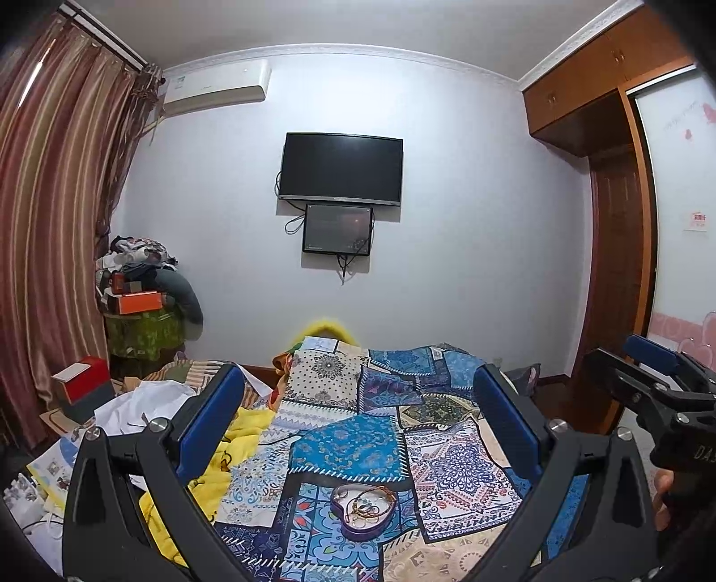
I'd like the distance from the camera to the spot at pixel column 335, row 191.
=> Approximately 156.1 centimeters
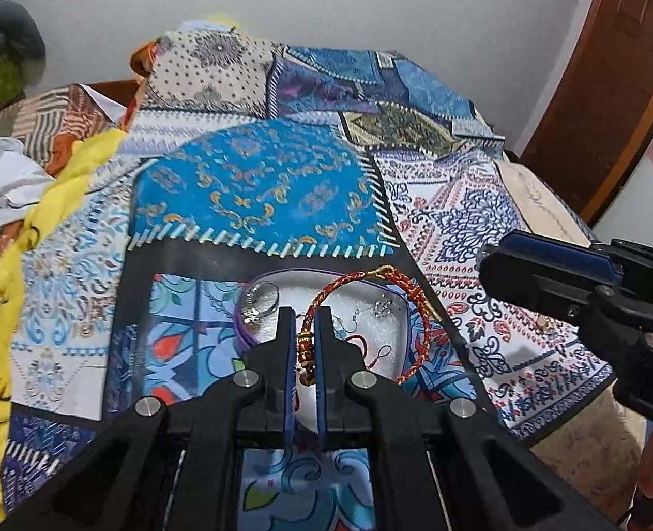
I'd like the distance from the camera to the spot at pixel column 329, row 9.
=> Approximately 107.1 centimeters
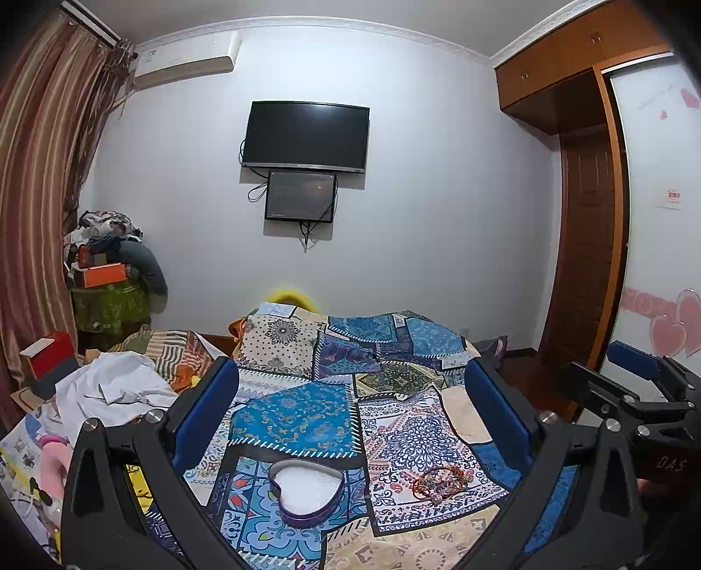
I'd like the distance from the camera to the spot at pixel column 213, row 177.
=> Approximately 143.9 centimeters
